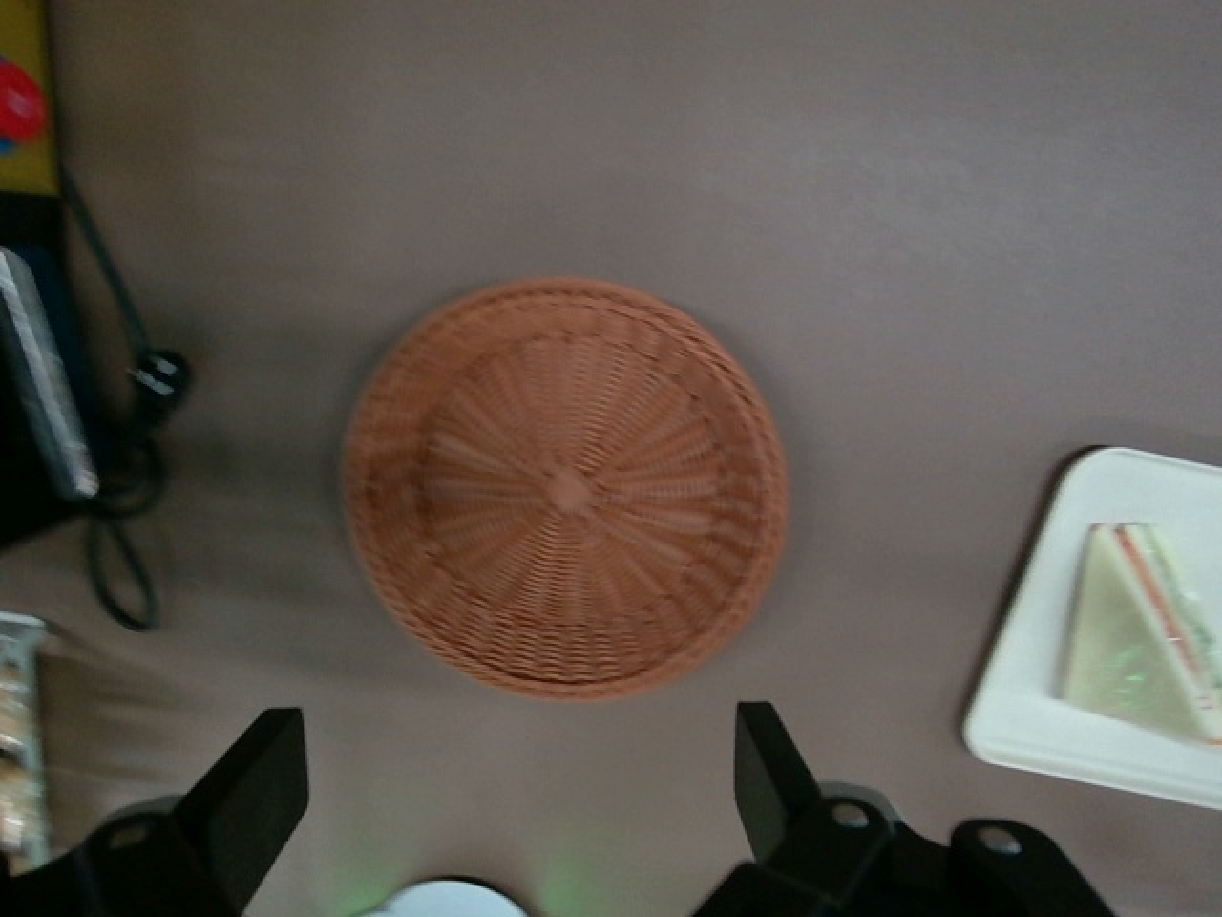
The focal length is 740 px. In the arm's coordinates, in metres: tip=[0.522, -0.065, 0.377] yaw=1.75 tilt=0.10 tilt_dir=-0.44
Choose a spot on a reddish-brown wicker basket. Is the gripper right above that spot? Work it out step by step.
Reddish-brown wicker basket: at (566, 467)
Spot straight below the gripper: (626, 414)
Offset right in the picture ≈ -0.042 m
Offset up in the picture ≈ -0.038 m
Picture right, in the arm's axes = (cos(yaw), sin(yaw)) = (cos(1.75), sin(1.75)) = (-0.178, 0.984)
Picture up, in the arm's axes = (-sin(yaw), cos(yaw)) = (-0.984, -0.178)
Move = offset right × picture right + offset up × picture up = -0.042 × (-0.178, 0.984) + (-0.038) × (-0.984, -0.178) = (0.045, -0.035) m
Target = tip + move = (0.522, -0.065) + (0.045, -0.035) = (0.567, -0.100) m
Distance to move = √(0.045² + (-0.035)²) = 0.057 m
Lined up (within 0.02 m)? 0.057 ≥ 0.02, so no
